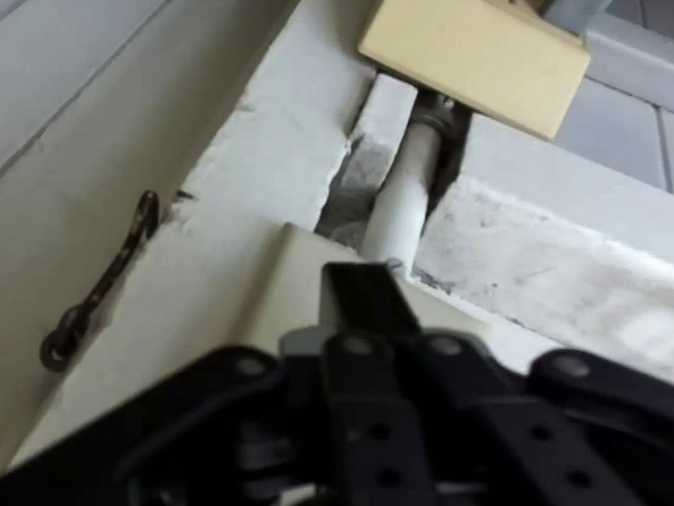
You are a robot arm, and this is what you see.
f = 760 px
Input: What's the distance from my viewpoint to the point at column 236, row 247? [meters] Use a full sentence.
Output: The z-distance from the camera to the point at column 236, row 247 is 0.222 meters.
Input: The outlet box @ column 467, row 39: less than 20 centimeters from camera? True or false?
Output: False.
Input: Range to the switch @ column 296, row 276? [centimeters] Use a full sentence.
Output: From the viewpoint of this photo, the switch @ column 296, row 276 is 21.2 centimeters away.
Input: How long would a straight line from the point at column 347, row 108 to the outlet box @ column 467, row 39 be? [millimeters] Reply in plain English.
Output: Straight-line distance, the point at column 347, row 108 to the outlet box @ column 467, row 39: 59 millimeters.
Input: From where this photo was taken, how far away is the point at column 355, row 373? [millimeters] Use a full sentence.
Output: The range from the camera to the point at column 355, row 373 is 122 millimeters.
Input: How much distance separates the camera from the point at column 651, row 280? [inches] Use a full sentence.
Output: In this image, the depth of the point at column 651, row 280 is roughly 11.3 inches.
